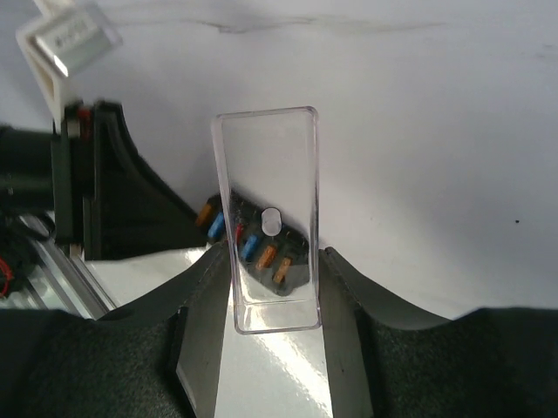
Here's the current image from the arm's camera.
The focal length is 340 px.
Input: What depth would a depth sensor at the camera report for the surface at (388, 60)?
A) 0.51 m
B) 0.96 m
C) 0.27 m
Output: C)
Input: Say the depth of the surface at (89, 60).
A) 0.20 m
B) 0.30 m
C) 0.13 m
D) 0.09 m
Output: A)
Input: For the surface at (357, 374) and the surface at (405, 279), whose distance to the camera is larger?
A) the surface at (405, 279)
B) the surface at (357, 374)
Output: A)
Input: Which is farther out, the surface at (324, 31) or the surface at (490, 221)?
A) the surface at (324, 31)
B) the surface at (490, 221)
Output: A)
